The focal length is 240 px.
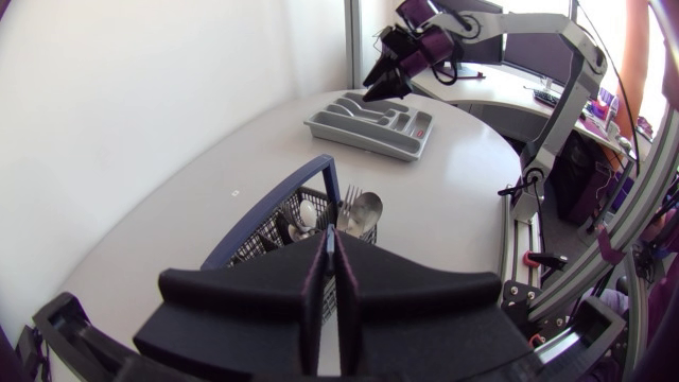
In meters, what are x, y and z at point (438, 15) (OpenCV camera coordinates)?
(0.181, -0.261, 0.306)

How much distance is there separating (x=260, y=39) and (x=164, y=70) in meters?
0.408

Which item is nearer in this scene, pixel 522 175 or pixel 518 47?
pixel 522 175

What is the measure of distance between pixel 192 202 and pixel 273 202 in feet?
1.438

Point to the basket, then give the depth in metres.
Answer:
(271, 227), 0.373 metres

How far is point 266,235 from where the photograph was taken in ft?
1.201

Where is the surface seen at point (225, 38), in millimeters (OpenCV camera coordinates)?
(-356, -460, 676)

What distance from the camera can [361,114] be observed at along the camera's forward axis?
32.92 inches

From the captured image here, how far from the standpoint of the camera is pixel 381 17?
5.449 ft

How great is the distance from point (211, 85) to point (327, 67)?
73.0cm

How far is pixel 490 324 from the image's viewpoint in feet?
0.108

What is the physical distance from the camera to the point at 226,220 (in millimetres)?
507

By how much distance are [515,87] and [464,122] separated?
0.918 m

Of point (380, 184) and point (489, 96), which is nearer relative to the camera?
point (380, 184)

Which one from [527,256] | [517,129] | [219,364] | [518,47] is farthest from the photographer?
[517,129]

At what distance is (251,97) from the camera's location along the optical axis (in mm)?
876

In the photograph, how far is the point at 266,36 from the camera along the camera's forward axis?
82.6cm

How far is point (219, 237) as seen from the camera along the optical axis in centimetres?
46.9
